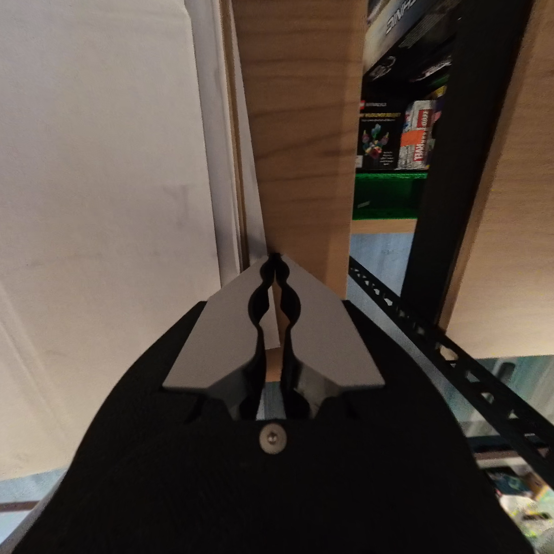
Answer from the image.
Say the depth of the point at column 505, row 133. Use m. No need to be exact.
I'd estimate 0.14 meters.

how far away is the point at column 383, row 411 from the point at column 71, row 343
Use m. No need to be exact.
My estimate is 0.18 meters.

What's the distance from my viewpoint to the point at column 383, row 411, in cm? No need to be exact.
I'd estimate 6 centimeters.

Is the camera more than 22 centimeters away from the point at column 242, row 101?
no

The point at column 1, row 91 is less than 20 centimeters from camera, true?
yes

